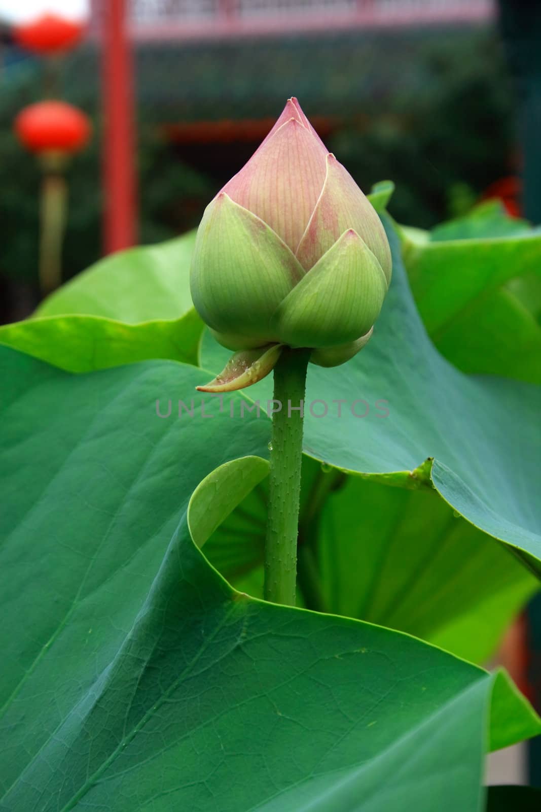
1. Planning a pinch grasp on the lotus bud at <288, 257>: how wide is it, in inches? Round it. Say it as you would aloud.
three inches
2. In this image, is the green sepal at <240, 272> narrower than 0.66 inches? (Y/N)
N
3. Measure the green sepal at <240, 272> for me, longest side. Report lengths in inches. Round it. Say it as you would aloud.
two inches
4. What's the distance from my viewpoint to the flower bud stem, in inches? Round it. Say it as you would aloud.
twenty-one inches
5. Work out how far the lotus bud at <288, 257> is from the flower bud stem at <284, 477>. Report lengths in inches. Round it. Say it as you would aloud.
four inches
